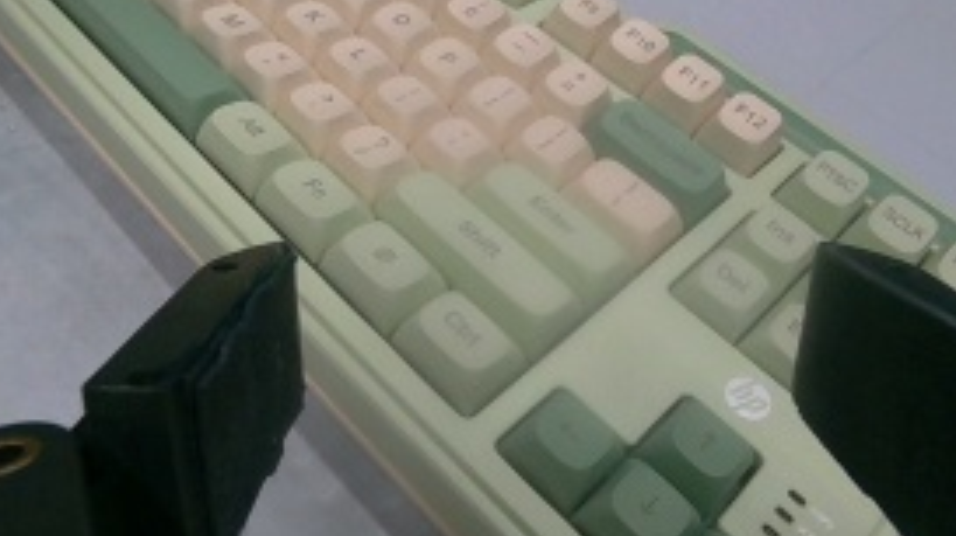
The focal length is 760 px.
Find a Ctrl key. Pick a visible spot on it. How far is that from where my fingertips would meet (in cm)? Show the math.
Where the fingertips would meet: pixel (548, 313), depth ≈ 11.2 cm
Ctrl key: pixel (449, 341), depth ≈ 15.0 cm
Ahead = object depth - fingertip depth = 15.0 - 11.2 = 3.8 cm
Right of the fingertips ≈ -1.6 cm
Down from the fingertips ≈ 0.8 cm
Total distance = √(ahead² + right² + down²) = √(3.8² + (-1.6)² + 0.8²) = 4.2 cm
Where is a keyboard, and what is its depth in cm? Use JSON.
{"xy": [327, 57], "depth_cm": 19.6}
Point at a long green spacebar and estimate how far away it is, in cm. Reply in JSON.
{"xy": [162, 61], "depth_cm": 18.5}
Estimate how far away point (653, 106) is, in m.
0.209
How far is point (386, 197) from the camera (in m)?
0.172
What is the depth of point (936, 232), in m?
0.196
